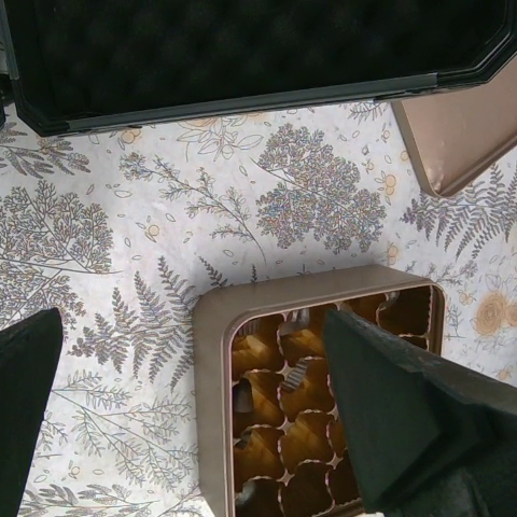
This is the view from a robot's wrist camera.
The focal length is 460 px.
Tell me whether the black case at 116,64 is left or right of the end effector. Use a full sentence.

Relative to the end effector, the black case at 116,64 falls on the left.

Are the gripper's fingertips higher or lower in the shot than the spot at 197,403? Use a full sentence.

The gripper's fingertips are higher in the shot.

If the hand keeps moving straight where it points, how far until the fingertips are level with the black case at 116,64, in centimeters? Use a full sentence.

Along the tool axis, the black case at 116,64 sits beyond the tool tip by 13.2 centimeters.

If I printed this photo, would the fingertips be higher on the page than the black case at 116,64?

No.

